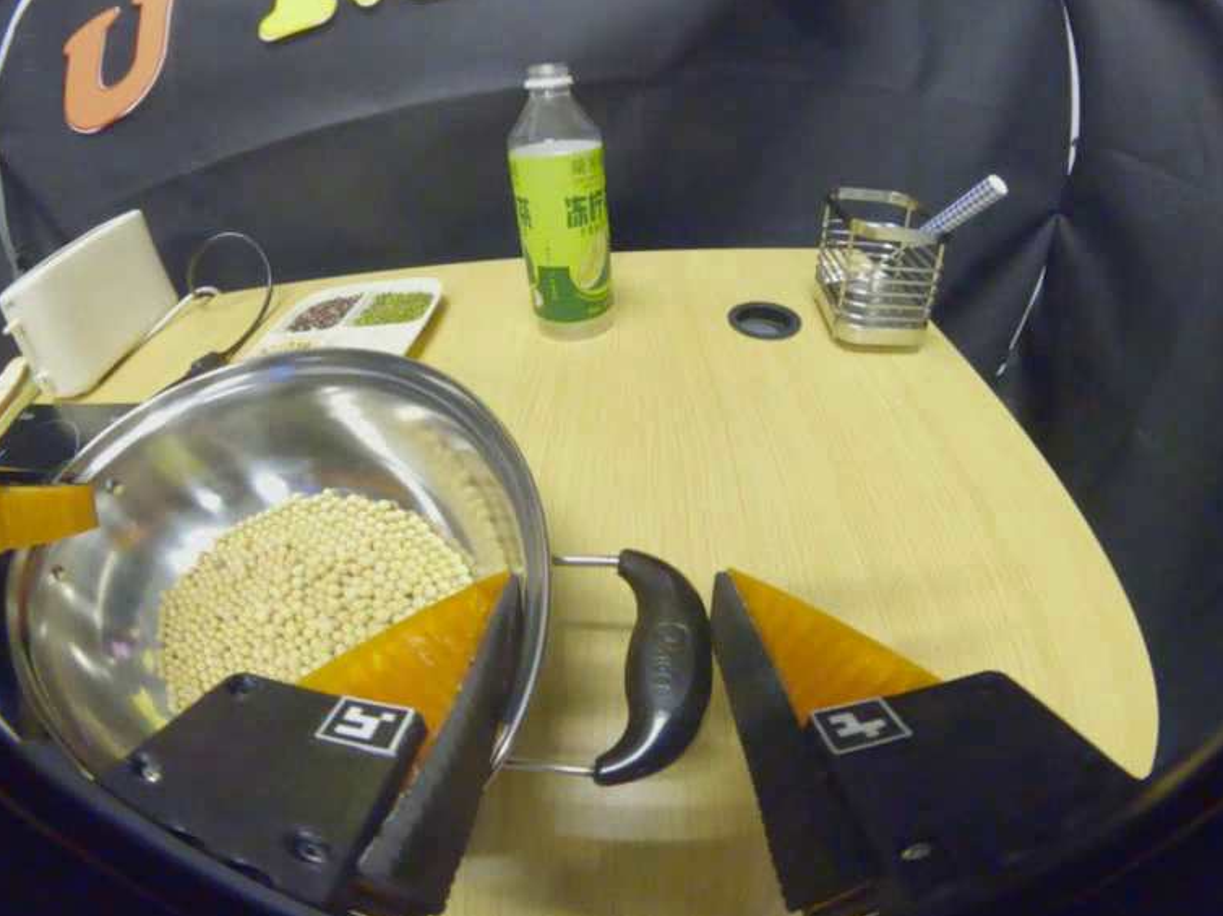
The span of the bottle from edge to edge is 59 mm.
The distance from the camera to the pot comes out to 220 mm.
